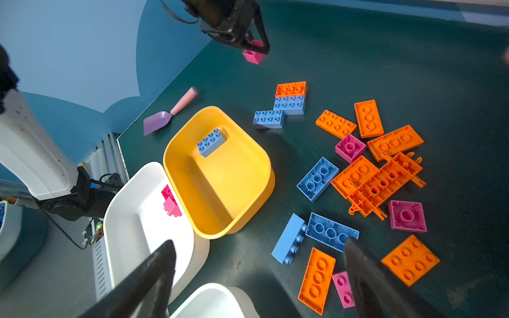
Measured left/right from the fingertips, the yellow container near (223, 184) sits 63 millimetres to the left.
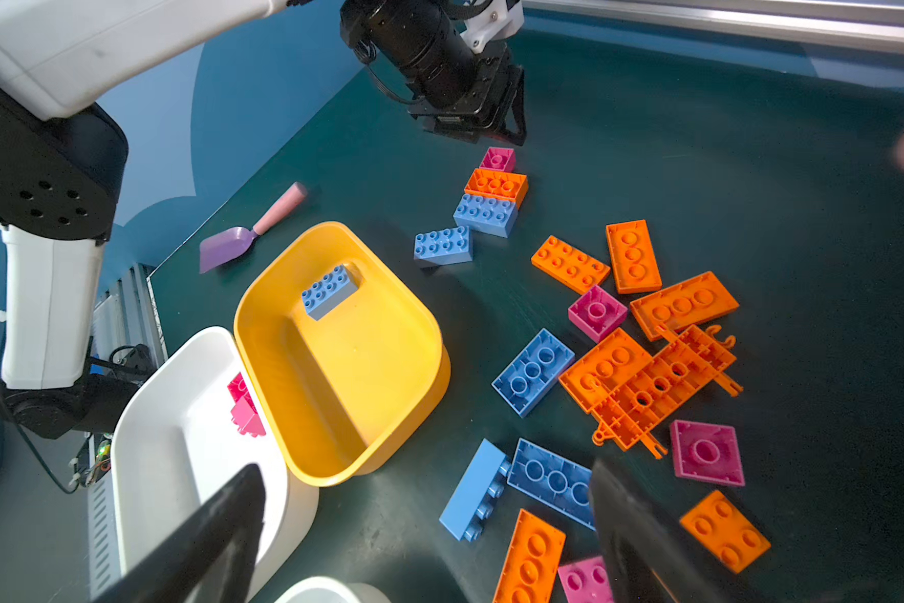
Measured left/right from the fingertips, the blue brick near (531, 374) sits 98 millimetres to the right.
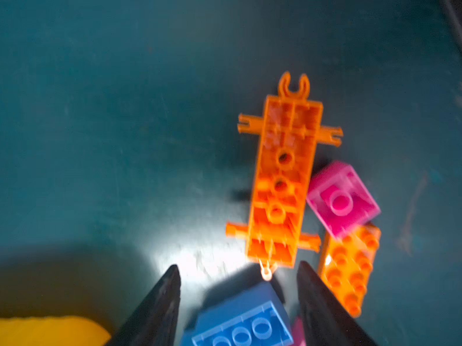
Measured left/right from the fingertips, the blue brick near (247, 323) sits 10 millimetres to the right.
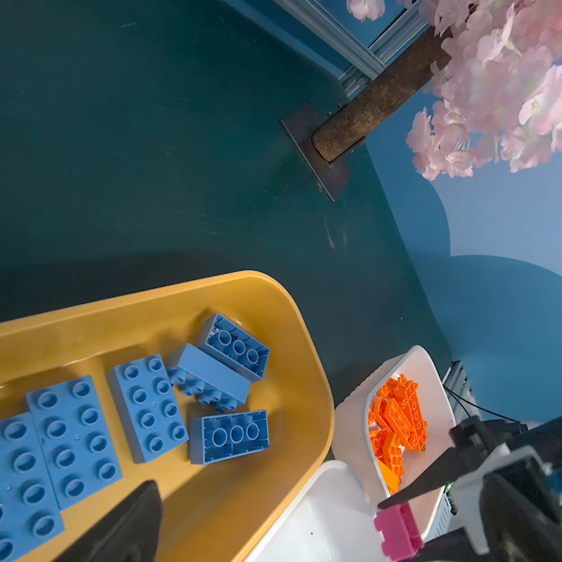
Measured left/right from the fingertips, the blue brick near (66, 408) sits 145 millimetres to the left.
